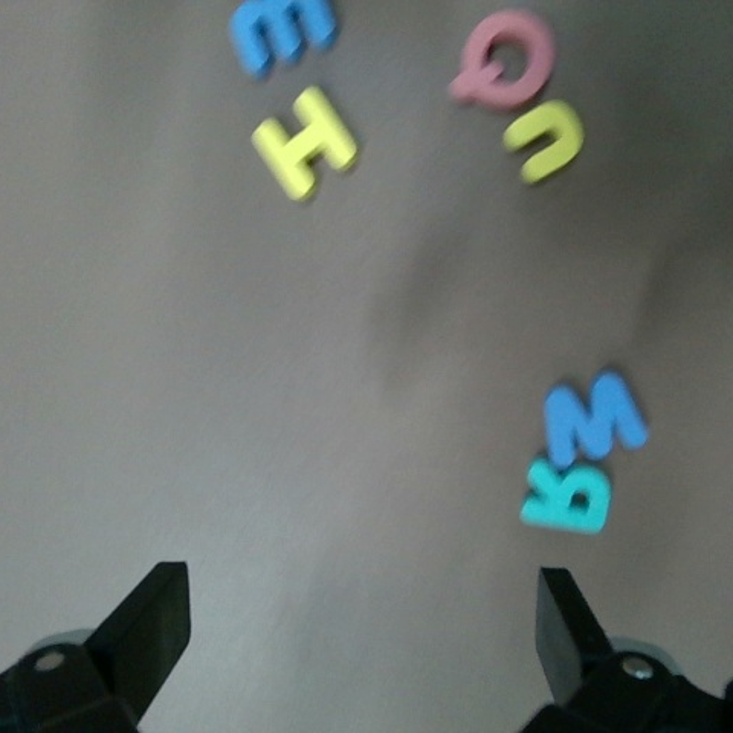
the pink letter located at (480, 83) offset from fingertips along pointing direction: 2.8 inches.
the small blue letter located at (571, 423) offset from fingertips along pointing direction: 3.0 inches.
side shift to align with the pink letter located at (480, 83): 1.6 inches to the right.
wrist-cam TCP alignment to the small blue letter located at (571, 423): 3.1 inches to the right / 1.4 inches up.
the pink letter located at (480, 83) vertical alignment error from the gripper axis, hand camera: 6.5 inches up.
